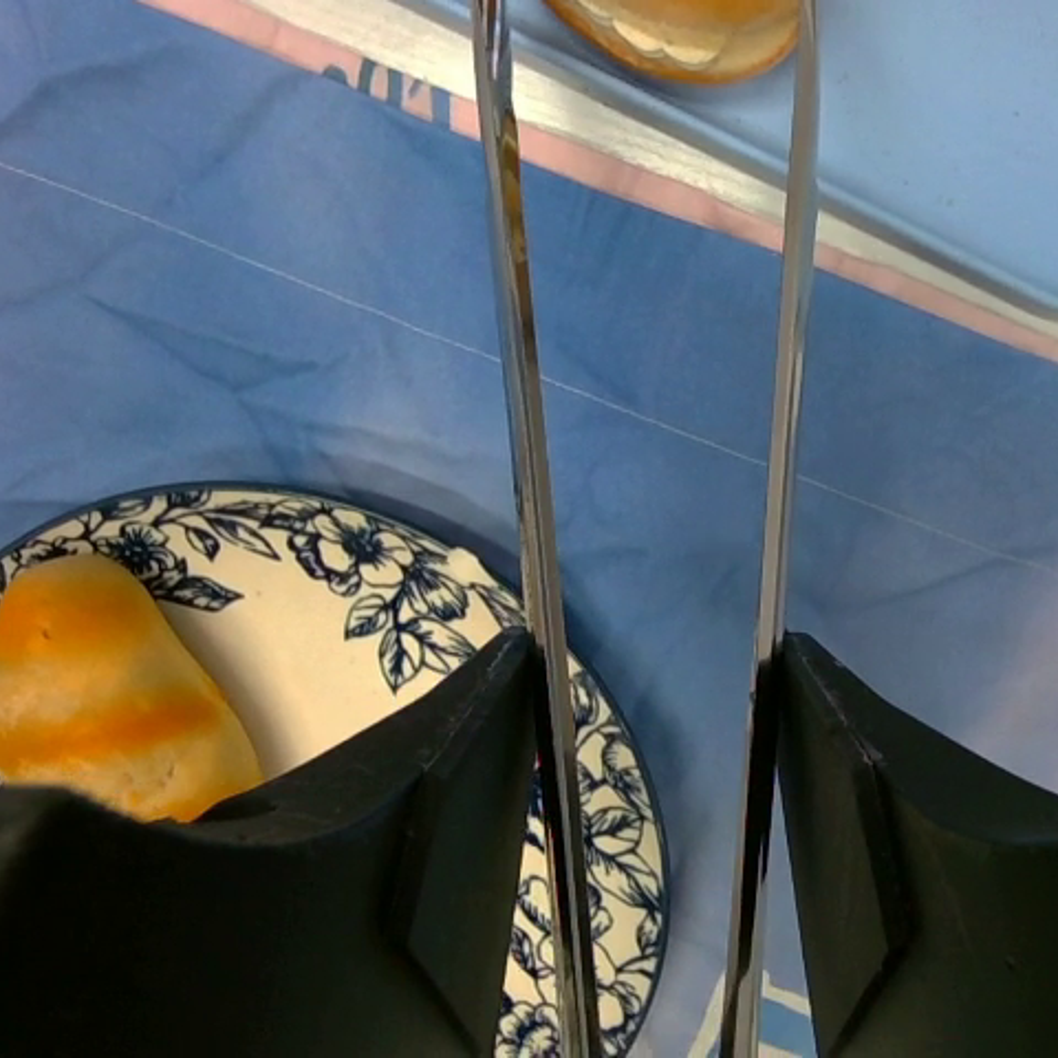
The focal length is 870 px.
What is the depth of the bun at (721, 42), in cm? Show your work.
Actual size ≈ 4.8 cm
Edges: (591, 42), (796, 42)
Size in the image = 796 − 591 = 205 px
Distance from the camera = focal length × actual size / size in the image = 870 × 4.8 / 205 = 20.4 cm
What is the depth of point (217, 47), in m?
0.208
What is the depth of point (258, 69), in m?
0.208
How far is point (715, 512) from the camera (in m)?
0.223
